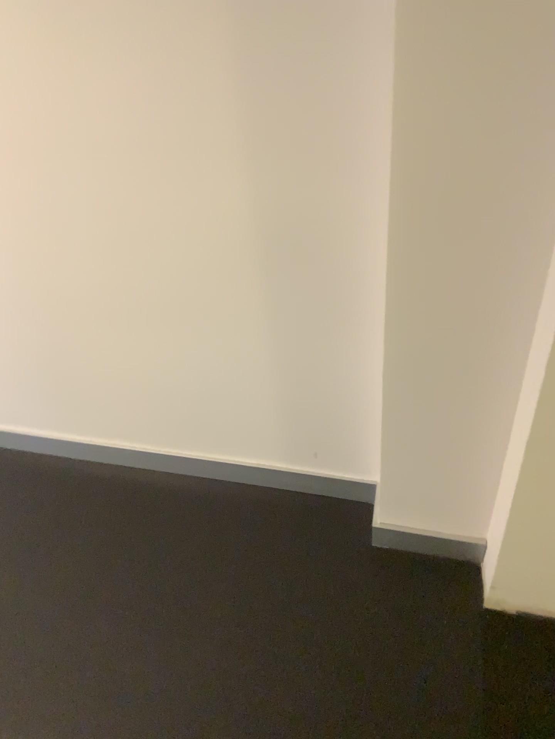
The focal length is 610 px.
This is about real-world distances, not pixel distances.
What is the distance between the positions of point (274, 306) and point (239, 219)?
206 millimetres

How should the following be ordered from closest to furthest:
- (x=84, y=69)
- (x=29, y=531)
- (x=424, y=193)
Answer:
1. (x=424, y=193)
2. (x=84, y=69)
3. (x=29, y=531)

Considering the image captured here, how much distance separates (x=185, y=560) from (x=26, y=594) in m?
0.39

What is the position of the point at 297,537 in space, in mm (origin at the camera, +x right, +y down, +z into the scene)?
(49, 434, 1566)

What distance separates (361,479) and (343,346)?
43 cm

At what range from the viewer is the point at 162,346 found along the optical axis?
147cm

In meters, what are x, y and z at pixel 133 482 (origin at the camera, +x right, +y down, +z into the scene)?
(-0.41, 0.33, 1.75)

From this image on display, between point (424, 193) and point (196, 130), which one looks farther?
point (196, 130)

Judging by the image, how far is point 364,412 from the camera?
1.44 m

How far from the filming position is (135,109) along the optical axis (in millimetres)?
1093

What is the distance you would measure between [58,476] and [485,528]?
118 cm

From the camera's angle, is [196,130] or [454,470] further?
[454,470]

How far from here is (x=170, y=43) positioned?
1005 millimetres

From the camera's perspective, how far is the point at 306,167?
42.6 inches

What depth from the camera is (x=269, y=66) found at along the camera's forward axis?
3.23 feet

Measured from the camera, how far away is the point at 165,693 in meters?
1.30

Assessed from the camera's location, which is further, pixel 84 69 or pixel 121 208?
pixel 121 208

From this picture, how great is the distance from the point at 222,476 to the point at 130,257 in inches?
27.2

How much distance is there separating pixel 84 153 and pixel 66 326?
473 mm

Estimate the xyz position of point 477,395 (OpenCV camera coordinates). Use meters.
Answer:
(0.38, 0.05, 1.16)

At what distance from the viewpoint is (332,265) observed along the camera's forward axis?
120cm

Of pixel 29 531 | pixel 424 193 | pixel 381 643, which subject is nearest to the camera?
pixel 424 193

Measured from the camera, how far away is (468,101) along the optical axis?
0.83 m
